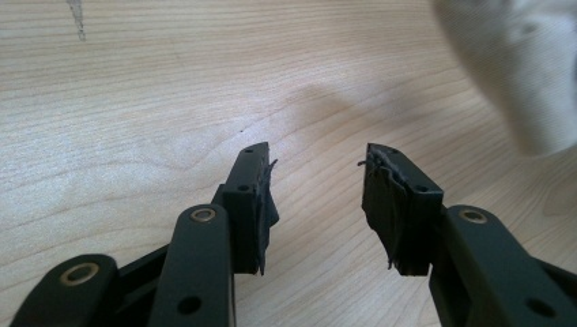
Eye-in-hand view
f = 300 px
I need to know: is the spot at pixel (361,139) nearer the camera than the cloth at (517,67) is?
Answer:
Nope
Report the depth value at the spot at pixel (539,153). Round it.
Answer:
About 4 inches
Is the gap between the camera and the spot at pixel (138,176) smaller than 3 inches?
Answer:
Nope
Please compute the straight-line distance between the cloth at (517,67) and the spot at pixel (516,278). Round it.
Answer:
About 3 inches
